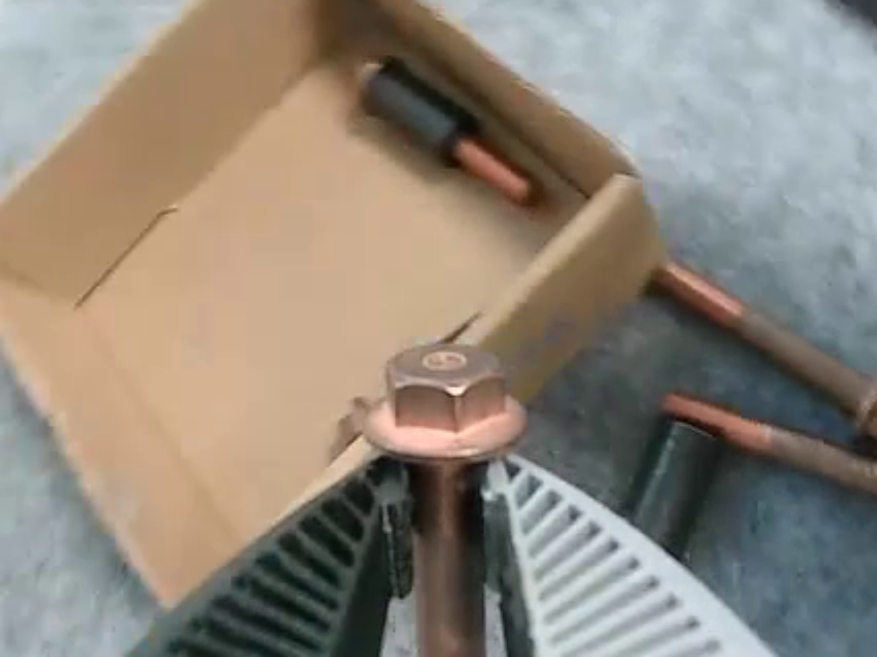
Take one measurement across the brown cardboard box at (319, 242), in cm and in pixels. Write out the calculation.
Actual size ≈ 15.9 cm
Edge pixels: (82, 481), (498, 64)
Apparent size = √((498 - 82)² + (481 - 64)²) = 589 px
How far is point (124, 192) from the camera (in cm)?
30.8
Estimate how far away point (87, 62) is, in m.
0.385
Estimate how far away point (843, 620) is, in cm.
22.1
